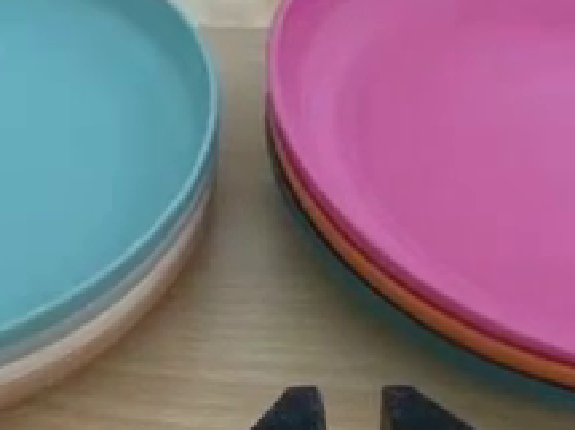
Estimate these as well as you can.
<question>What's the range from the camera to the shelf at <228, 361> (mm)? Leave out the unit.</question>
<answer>238</answer>
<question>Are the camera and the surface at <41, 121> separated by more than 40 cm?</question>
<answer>no</answer>
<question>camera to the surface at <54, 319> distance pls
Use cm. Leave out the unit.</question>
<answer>20.0</answer>
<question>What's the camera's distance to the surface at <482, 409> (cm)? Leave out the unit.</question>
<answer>23.4</answer>
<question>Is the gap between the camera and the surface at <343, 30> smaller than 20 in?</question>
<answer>yes</answer>
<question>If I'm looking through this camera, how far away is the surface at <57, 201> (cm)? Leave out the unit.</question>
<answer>25.7</answer>
